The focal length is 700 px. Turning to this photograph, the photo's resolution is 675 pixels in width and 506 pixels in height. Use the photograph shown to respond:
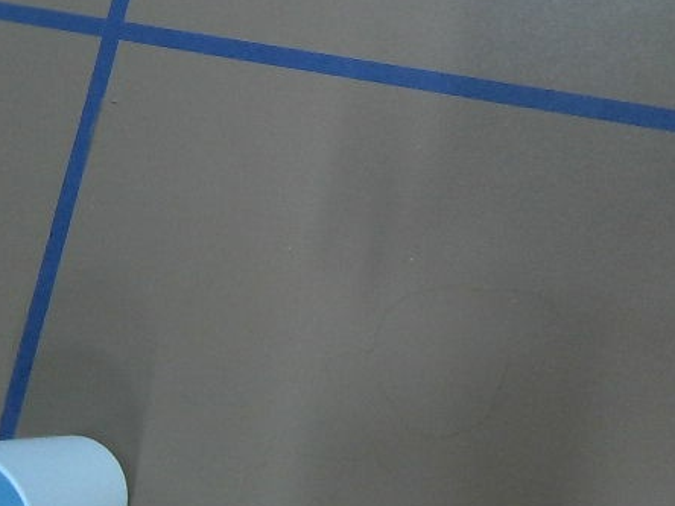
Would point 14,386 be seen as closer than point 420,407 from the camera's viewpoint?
No

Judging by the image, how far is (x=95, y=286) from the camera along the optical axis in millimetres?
365

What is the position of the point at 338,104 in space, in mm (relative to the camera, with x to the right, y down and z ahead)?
(0, -73, 343)

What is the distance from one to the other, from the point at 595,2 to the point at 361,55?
0.371 ft

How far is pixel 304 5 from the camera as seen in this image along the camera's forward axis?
0.351 meters

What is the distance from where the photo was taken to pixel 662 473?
29.9 centimetres

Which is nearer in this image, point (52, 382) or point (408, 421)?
point (408, 421)

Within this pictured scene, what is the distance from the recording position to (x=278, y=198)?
0.346 metres

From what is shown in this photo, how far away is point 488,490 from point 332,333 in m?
0.100

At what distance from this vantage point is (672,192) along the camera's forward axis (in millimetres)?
306

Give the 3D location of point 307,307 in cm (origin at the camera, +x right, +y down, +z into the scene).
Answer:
(-1.4, 2.6, 33.9)

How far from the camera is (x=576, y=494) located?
0.306m

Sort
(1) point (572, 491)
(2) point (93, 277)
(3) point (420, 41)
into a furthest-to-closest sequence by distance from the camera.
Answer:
(2) point (93, 277), (3) point (420, 41), (1) point (572, 491)

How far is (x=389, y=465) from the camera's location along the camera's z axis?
325mm

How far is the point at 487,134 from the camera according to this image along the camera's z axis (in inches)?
12.83

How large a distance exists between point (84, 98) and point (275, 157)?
11.1cm

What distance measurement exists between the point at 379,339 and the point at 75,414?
0.159 m

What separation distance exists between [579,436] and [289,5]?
0.817 feet

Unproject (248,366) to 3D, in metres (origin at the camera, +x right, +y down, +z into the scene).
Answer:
(-0.043, 0.055, 0.343)

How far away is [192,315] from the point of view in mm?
352

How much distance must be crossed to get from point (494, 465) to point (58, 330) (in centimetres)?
22.6

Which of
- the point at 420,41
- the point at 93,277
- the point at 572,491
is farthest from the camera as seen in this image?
the point at 93,277

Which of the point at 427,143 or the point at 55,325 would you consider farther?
the point at 55,325
